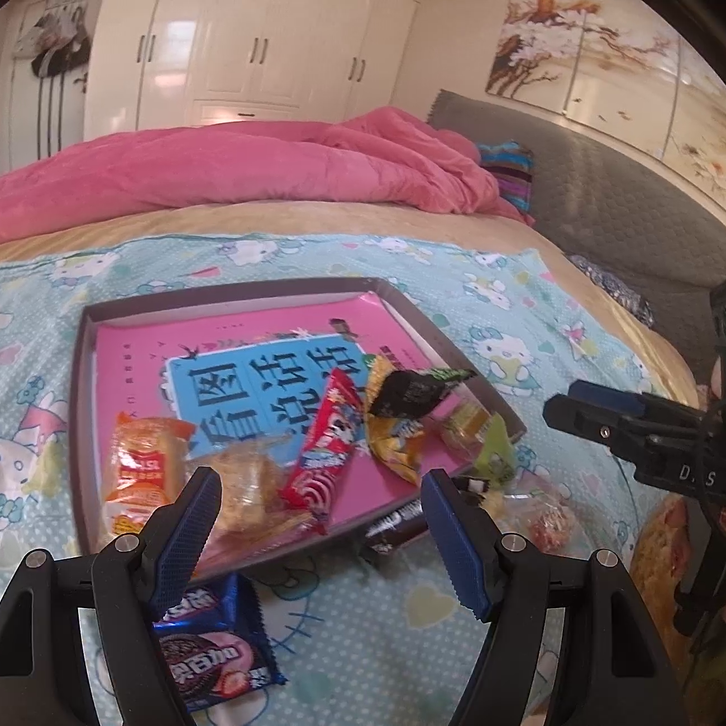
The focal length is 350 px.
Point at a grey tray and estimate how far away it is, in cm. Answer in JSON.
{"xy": [85, 401], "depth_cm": 18.9}
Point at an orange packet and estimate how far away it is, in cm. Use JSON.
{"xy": [141, 464], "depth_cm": 15.9}
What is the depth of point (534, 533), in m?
0.193
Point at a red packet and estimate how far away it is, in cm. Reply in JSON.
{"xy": [326, 453], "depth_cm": 19.5}
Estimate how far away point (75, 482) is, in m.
0.138
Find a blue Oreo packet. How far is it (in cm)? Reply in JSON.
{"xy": [208, 654], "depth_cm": 10.3}
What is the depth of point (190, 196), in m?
0.489
